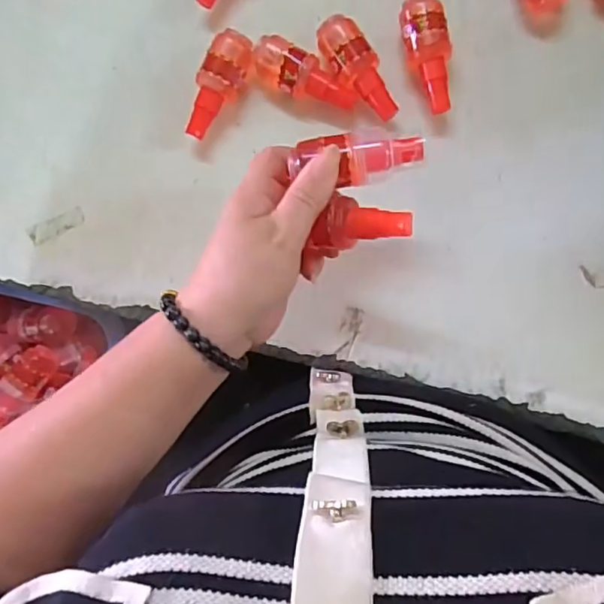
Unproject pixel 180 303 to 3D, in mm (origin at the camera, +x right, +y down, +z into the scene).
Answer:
(-64, 1, 291)

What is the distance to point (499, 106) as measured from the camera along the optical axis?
38.8 centimetres

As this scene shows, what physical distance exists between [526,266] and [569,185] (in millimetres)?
63

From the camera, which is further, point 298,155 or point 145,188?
point 145,188

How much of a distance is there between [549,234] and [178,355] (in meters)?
0.27

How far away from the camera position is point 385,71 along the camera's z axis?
400mm

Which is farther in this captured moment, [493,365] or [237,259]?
[493,365]

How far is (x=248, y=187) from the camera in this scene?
1.020ft

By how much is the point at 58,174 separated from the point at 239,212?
20.5 cm

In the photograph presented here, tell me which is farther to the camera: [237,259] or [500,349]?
[500,349]

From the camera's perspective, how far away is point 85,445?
0.29m

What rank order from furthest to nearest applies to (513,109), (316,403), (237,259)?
(513,109) → (316,403) → (237,259)

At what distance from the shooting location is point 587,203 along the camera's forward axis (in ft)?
1.26

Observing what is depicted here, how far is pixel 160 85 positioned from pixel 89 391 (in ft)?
0.78

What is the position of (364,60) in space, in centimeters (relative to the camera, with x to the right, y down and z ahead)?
(4.3, -16.4, 37.3)

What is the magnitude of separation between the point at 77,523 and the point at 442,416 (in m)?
0.22

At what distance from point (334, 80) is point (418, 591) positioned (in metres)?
0.32

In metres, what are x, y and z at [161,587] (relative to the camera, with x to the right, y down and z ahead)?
(-0.050, 0.101, 0.195)

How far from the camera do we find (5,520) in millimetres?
274

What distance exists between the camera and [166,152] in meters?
0.41

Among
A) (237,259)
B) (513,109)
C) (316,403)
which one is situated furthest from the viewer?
(513,109)

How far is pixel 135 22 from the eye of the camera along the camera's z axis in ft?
1.33

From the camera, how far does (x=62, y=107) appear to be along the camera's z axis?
42.0 cm
